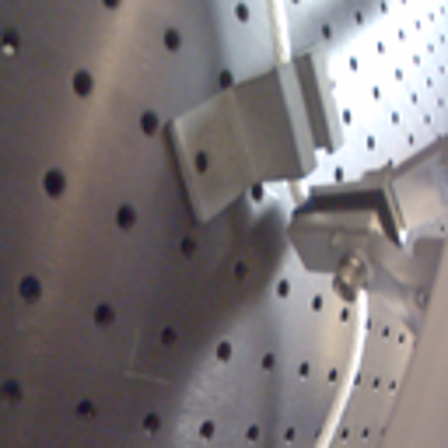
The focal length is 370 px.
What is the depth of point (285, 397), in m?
0.162
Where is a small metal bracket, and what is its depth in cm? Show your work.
Location: (271, 127)
Opposite edges: (183, 171), (329, 103)
Apparent span = √((329 - 183)² + (171 - 103)²) = 161 px
Physical span ≈ 5.6 cm
Depth = focal length × physical span / apparent span = 370 × 5.6 / 161 = 12.9 cm
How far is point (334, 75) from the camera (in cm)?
17.7
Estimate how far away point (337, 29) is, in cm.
17.8
